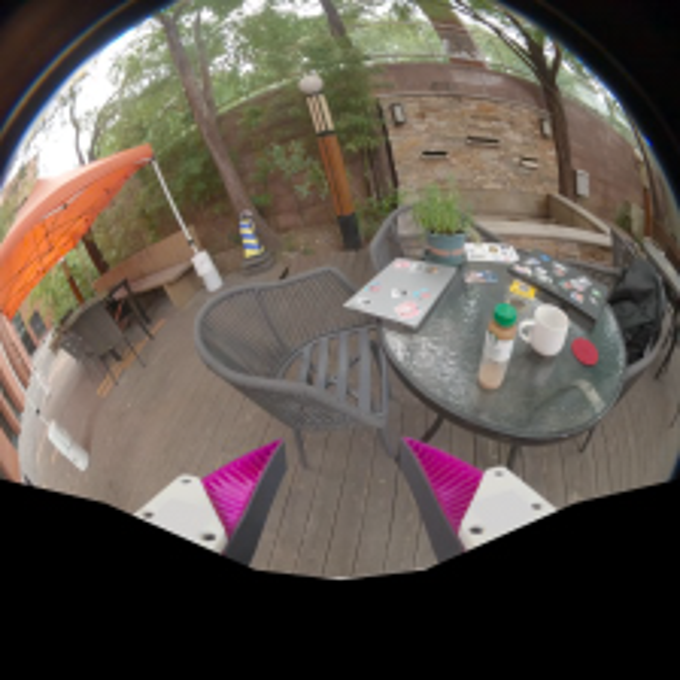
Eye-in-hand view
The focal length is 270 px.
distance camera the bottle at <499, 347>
about 390 mm
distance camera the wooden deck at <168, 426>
about 1437 mm
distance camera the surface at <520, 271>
about 691 mm
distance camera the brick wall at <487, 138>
about 2387 mm
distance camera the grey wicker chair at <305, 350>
about 1118 mm
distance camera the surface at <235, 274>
about 3018 mm
